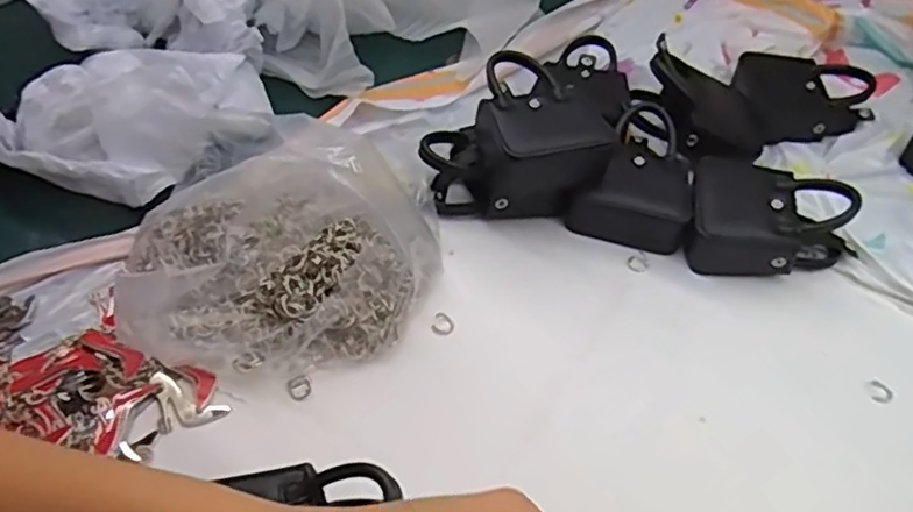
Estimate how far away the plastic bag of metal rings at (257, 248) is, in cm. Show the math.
Edge pixels: (125, 260), (440, 260)
True span ~ 18.3 cm
Span in the image = 440 - 125 = 315 px
Focal length ~ 740 px
Depth = focal length * true span / span in the image = 740 * 18.3 / 315 = 43.0 cm
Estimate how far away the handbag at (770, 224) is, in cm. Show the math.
Edge pixels: (693, 208), (860, 208)
True span ~ 10.7 cm
Span in the image = 860 - 693 = 167 px
Depth = focal length * true span / span in the image = 740 * 10.7 / 167 = 47.4 cm
